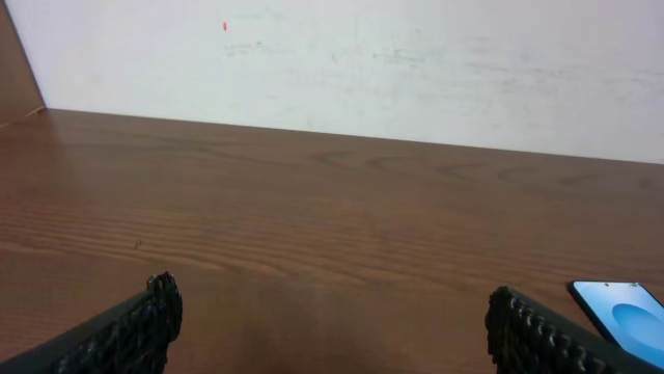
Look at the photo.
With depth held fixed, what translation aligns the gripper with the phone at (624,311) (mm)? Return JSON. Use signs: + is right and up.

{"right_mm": 263, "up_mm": -161}

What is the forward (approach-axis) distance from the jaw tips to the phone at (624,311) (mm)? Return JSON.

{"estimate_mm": 152}

